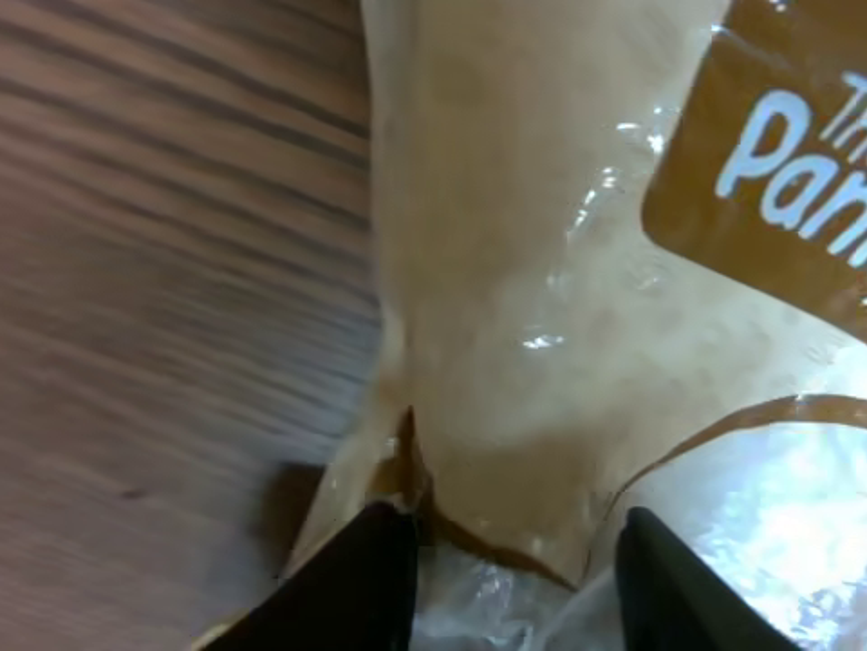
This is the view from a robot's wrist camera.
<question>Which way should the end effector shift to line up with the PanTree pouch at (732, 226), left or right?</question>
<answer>Pretty sure it's right.</answer>
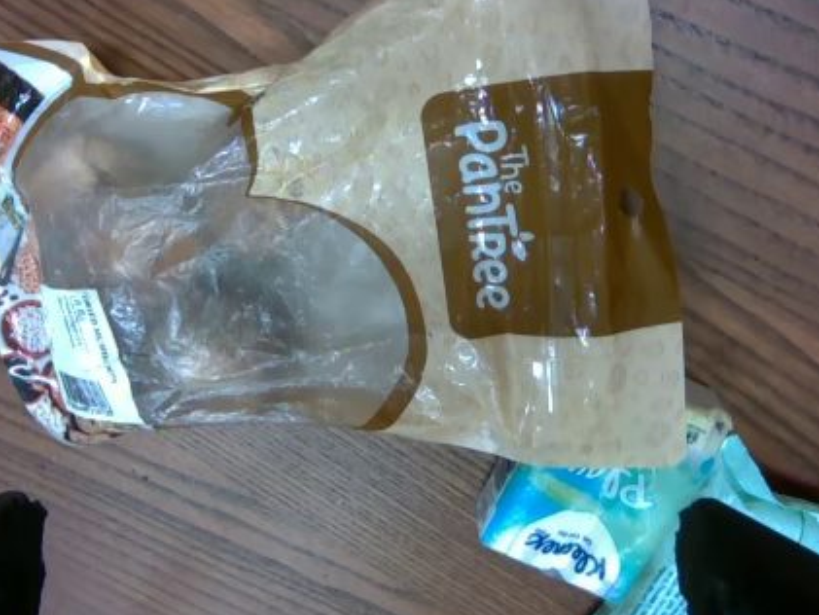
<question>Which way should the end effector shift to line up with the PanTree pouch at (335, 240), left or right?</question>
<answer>Pretty sure it's left.</answer>
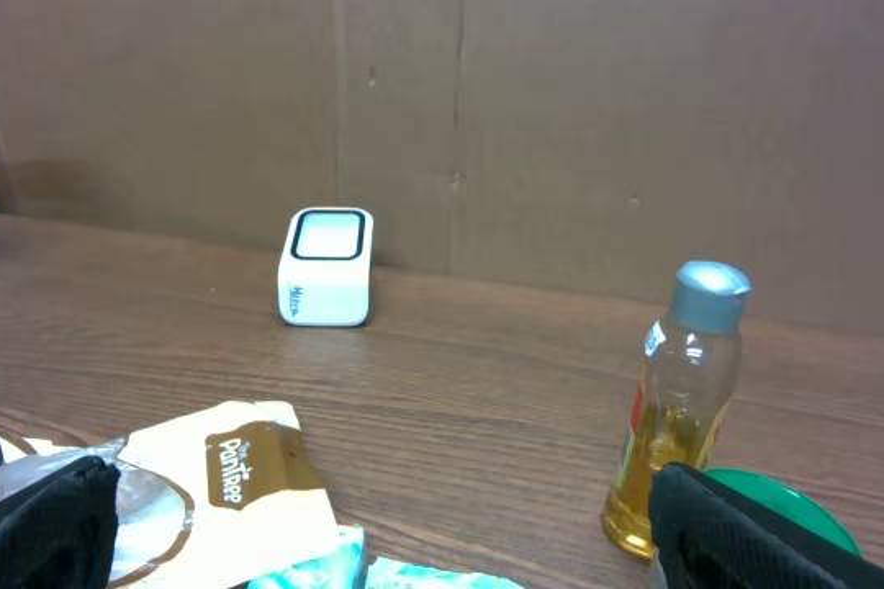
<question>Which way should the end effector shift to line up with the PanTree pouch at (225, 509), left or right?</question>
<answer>Pretty sure it's left.</answer>
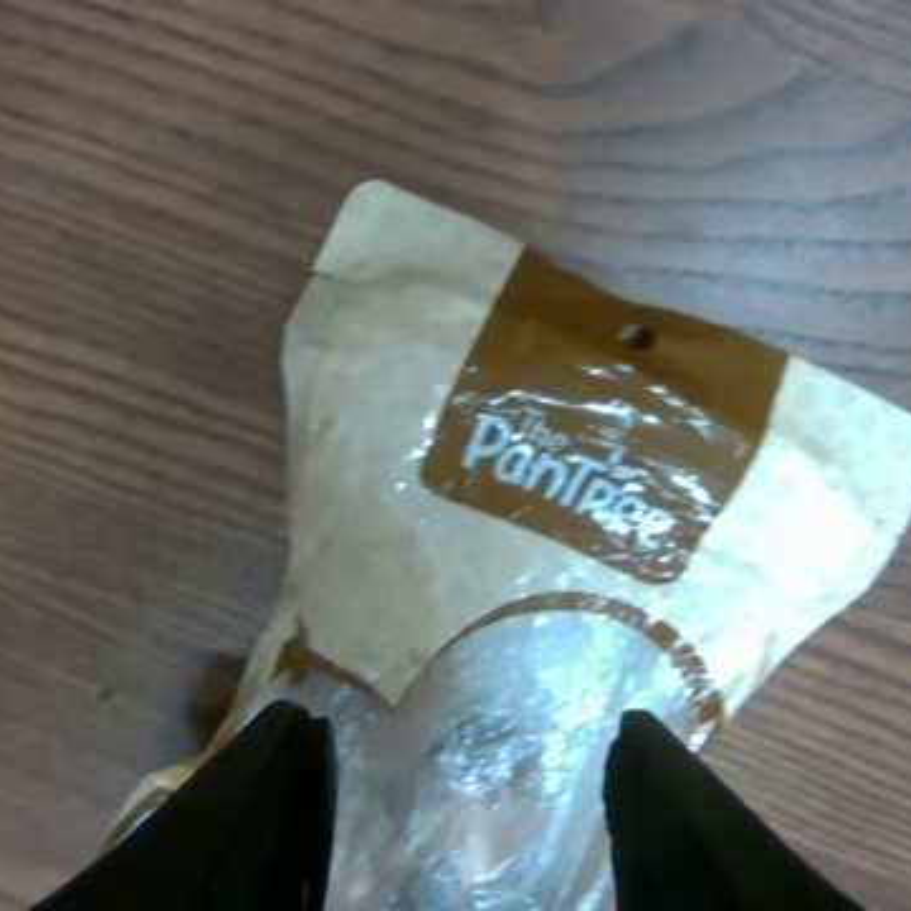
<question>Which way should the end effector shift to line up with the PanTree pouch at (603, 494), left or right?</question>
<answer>Pretty sure it's right.</answer>
